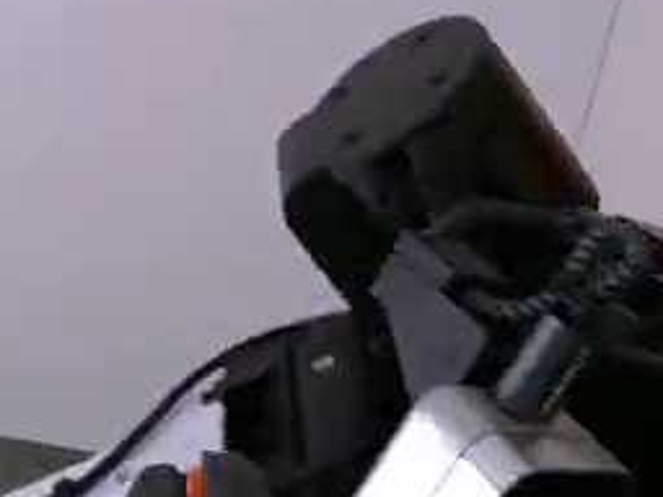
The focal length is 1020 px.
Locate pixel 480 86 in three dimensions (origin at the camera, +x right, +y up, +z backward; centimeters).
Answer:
(3.6, 3.9, -25.1)

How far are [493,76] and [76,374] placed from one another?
70.9 centimetres

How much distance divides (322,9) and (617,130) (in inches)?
9.72

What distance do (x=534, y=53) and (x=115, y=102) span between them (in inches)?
13.62

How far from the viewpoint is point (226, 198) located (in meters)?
0.86

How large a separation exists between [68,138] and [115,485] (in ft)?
1.76

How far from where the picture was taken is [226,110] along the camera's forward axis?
0.83 m

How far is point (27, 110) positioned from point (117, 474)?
0.54 metres

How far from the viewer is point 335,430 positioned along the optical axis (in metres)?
0.30

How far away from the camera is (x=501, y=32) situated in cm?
83.9

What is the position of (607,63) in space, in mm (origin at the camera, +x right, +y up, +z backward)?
(222, 152, -850)

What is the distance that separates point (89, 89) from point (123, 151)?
5.9 cm

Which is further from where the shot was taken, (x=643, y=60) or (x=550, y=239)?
(x=643, y=60)

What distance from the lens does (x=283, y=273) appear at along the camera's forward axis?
88.5 centimetres

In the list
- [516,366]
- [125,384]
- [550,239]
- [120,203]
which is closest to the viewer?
[516,366]

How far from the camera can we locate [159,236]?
862 millimetres

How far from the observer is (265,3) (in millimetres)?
809

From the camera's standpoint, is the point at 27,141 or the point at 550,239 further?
the point at 27,141

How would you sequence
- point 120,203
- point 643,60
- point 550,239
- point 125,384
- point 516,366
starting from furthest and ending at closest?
point 125,384, point 120,203, point 643,60, point 550,239, point 516,366

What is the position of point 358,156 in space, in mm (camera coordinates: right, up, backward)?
(6, 23, -255)

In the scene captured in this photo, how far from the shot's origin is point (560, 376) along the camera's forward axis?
0.602 ft

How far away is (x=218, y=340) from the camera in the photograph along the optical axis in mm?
900

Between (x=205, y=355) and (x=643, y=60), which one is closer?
(x=643, y=60)
